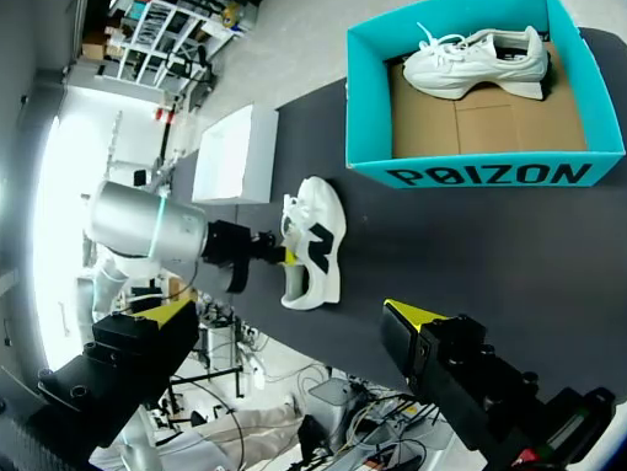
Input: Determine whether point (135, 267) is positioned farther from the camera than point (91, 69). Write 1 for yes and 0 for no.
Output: 0
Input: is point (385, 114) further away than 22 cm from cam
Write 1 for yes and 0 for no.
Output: 1
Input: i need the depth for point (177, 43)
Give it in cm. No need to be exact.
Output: 269
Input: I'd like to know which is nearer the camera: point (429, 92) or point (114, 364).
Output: point (114, 364)
